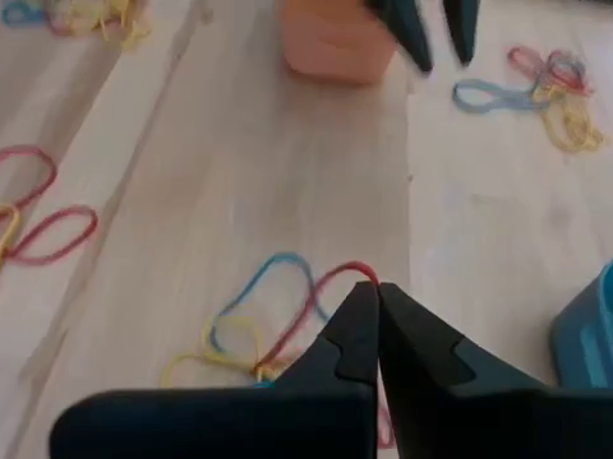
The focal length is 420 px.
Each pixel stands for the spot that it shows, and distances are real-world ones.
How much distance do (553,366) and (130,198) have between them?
281 mm

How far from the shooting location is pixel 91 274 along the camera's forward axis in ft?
0.80

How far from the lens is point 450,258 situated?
0.27m

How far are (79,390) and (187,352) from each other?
5.3cm

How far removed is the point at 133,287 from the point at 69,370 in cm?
5.1

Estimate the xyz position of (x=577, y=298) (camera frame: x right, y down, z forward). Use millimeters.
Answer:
(153, 39, 221)

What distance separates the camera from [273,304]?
243 millimetres

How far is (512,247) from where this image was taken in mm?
276

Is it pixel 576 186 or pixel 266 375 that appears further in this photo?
pixel 576 186

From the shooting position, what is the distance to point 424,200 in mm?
290

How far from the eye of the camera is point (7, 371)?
216 millimetres

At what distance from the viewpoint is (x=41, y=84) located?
31.7 centimetres

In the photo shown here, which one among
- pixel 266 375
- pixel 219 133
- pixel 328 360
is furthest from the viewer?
pixel 219 133

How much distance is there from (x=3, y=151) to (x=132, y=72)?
0.11 m

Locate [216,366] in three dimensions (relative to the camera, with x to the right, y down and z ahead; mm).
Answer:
(-47, 73, 223)

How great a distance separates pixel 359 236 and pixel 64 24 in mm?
299

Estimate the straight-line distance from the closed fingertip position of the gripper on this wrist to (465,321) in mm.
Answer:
163

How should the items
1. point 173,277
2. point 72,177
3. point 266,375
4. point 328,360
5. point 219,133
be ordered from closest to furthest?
point 328,360
point 266,375
point 173,277
point 72,177
point 219,133

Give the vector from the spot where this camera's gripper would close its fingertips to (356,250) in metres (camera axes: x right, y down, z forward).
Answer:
(0.014, -0.006, 0.158)

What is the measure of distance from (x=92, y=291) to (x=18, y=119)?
5.80 inches

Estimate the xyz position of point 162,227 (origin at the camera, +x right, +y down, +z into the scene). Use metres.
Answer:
(-0.088, -0.001, 0.264)

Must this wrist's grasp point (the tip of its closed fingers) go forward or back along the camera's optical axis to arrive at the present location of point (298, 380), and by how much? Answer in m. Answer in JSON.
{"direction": "back", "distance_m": 0.049}

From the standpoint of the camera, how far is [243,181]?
0.939 feet

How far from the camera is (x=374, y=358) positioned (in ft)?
0.22

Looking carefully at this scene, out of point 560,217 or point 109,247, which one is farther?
point 560,217

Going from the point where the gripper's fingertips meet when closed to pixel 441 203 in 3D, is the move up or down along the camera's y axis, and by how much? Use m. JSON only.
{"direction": "up", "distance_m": 0.038}
